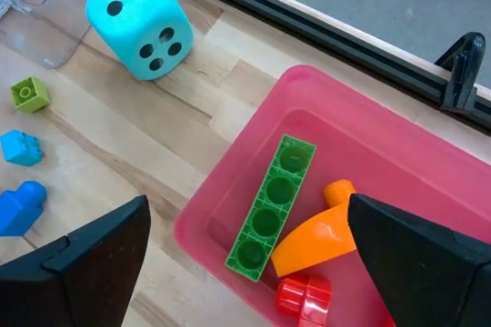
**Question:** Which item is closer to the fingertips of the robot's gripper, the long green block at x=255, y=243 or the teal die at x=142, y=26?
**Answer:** The long green block.

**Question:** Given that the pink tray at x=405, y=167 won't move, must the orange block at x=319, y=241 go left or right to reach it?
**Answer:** Right.

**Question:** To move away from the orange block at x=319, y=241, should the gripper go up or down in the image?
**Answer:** Up.

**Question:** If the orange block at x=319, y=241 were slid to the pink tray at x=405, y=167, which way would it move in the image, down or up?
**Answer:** Up.

